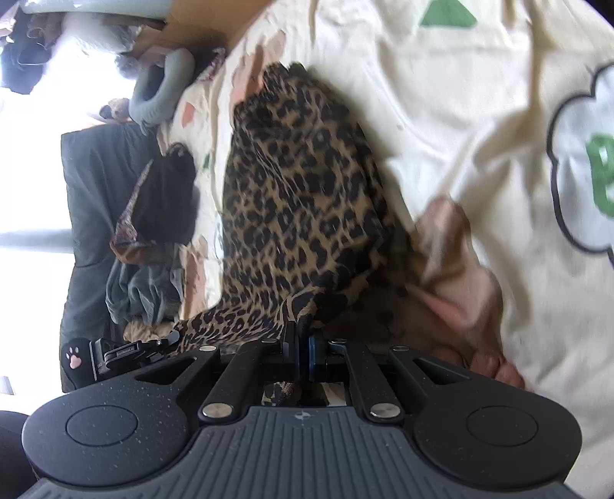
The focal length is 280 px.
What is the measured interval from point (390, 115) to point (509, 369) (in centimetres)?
21.1

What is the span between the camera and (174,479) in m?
0.035

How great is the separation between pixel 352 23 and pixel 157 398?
1.190ft

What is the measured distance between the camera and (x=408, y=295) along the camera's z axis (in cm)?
19.2

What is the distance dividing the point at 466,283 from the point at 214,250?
47.8 cm

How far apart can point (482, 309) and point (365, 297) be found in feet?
0.313

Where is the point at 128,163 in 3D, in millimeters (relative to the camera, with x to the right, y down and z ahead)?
(-591, -333, 798)

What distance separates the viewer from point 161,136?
2.667 ft

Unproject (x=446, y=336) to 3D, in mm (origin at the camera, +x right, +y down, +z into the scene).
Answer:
(92, 48, 168)

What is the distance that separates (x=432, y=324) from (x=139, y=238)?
78.4 cm

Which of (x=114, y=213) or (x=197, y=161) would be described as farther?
(x=114, y=213)

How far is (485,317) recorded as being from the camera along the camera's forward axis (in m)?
0.142

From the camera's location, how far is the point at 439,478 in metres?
0.036

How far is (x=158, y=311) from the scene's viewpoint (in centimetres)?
75.6

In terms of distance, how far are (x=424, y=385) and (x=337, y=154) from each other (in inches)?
8.14

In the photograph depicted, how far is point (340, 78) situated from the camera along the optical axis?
26.0cm

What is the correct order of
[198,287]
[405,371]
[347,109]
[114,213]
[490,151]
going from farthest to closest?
[114,213], [198,287], [347,109], [490,151], [405,371]

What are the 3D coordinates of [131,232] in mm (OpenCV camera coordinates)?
(-500, -86, 727)

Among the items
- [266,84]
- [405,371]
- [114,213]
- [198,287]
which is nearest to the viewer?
[405,371]

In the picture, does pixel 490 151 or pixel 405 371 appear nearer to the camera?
pixel 405 371

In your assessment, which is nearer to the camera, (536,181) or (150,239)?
(536,181)

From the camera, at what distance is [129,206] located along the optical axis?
0.735 m

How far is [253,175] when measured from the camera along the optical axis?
34.5 cm
